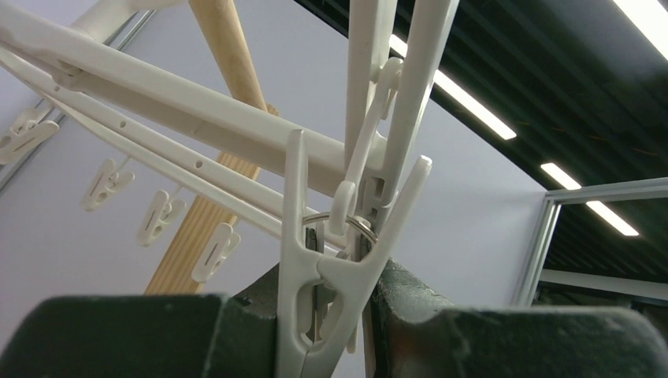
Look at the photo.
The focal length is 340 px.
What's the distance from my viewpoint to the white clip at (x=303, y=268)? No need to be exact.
7cm.
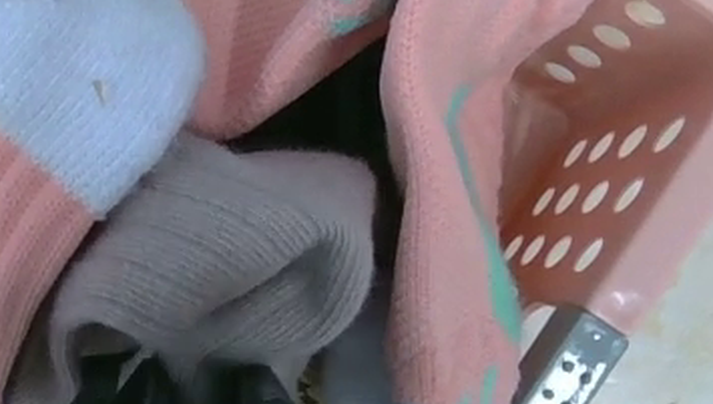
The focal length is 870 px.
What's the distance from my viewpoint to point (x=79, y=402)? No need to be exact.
11cm.
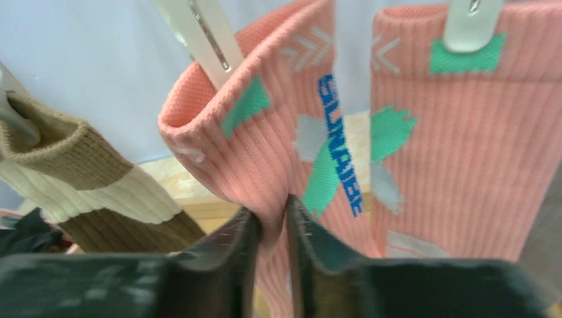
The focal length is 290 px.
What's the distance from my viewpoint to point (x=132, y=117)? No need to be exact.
67cm.
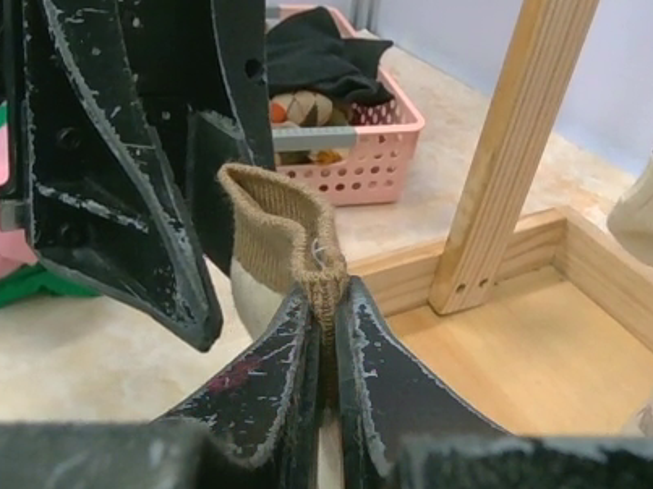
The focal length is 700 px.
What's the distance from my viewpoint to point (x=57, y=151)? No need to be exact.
21cm.
